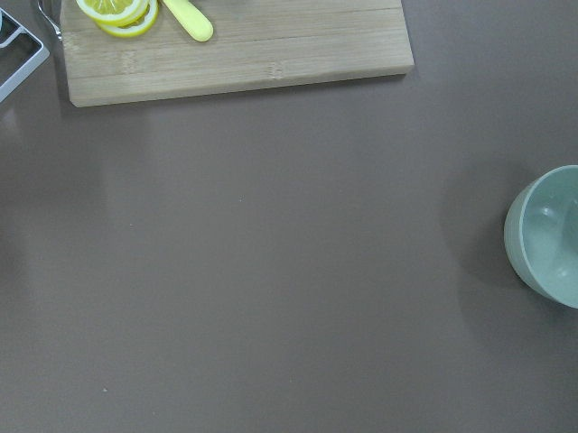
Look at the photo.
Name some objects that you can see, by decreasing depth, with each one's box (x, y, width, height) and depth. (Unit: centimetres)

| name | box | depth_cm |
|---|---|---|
| light green bowl | [504, 165, 74, 144] | 43.9 |
| wooden cutting board | [61, 0, 353, 106] | 39.6 |
| yellow-green knife handle | [163, 0, 50, 41] | 37.8 |
| lemon slice | [97, 0, 62, 38] | 37.3 |

